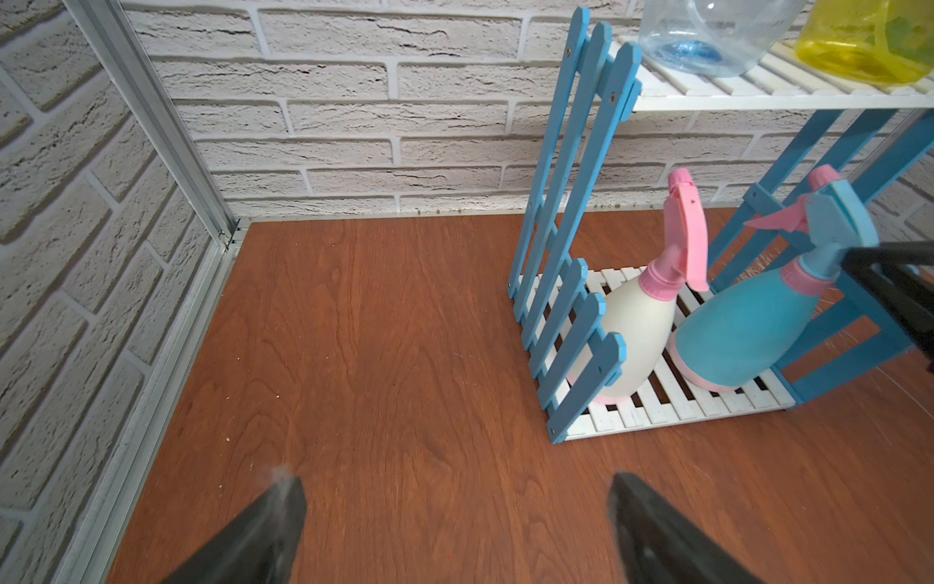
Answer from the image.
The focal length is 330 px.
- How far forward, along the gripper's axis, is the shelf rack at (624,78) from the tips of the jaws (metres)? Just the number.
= 0.170
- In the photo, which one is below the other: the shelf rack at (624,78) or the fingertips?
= The fingertips
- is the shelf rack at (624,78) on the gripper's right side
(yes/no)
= Yes
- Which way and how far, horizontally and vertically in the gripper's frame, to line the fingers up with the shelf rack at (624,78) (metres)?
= right 0.099 / up 0.111
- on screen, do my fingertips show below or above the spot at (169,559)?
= Above
